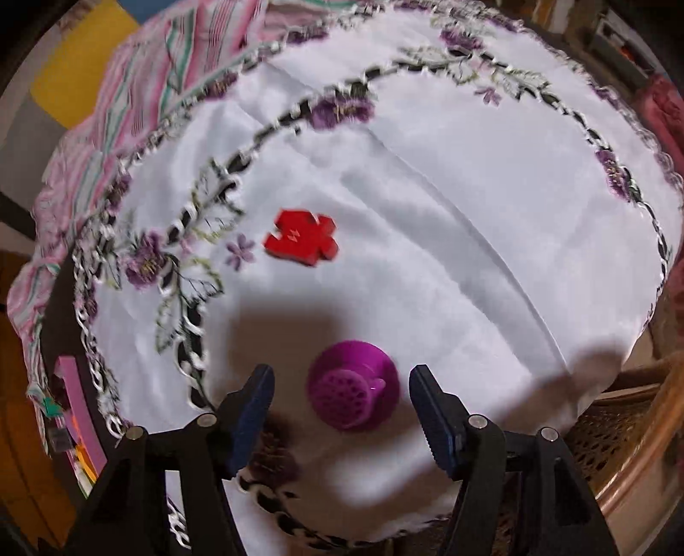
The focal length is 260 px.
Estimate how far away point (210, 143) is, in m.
0.216
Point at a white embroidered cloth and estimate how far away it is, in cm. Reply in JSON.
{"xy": [428, 214], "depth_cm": 16.3}
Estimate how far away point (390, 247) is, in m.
0.165
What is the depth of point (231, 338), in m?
0.179
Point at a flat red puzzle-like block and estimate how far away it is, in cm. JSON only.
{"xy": [301, 238], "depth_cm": 16.6}
